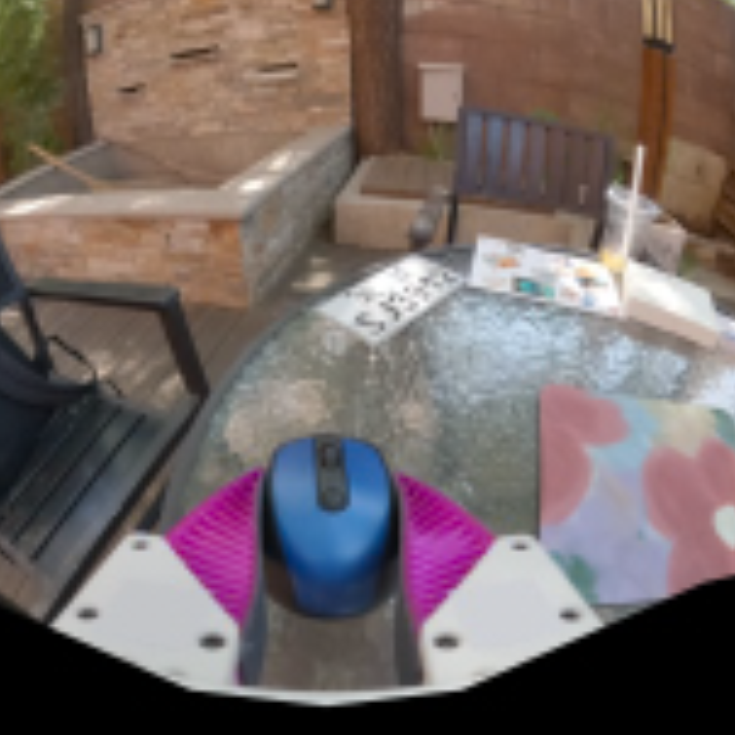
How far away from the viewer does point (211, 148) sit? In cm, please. 306.5 cm
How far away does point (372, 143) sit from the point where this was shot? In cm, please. 278.2 cm
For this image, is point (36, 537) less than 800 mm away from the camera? yes
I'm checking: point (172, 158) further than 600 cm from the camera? no
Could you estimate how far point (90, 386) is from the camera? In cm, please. 72.7 cm
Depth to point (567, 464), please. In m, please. 0.305 m
